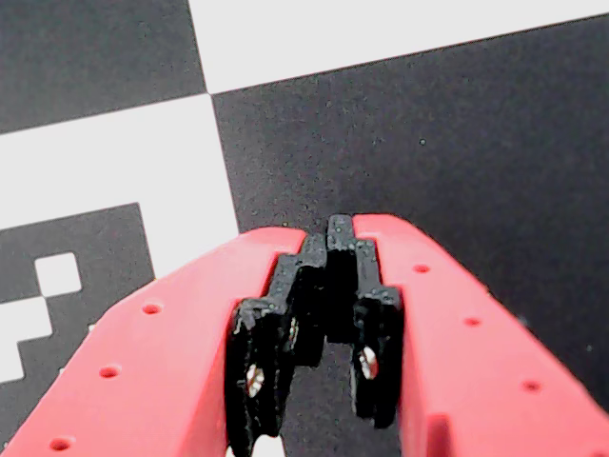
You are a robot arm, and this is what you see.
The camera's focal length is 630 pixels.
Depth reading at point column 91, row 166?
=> 9.6 centimetres
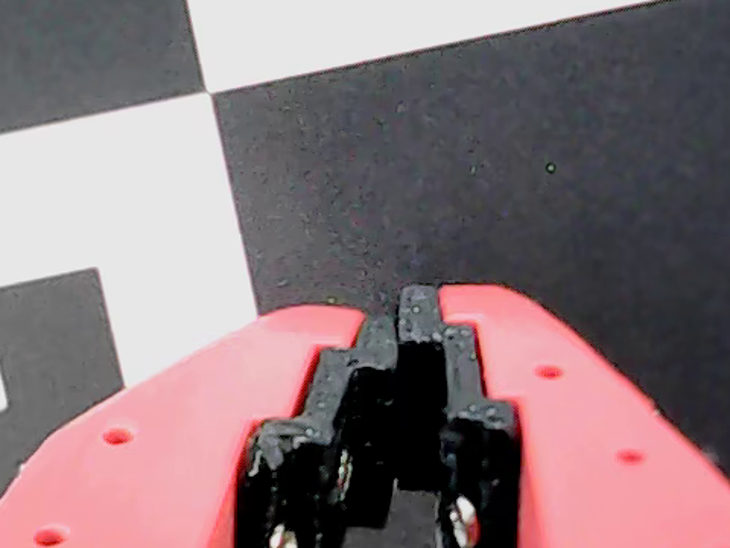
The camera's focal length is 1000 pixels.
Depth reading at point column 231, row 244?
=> 9.7 centimetres
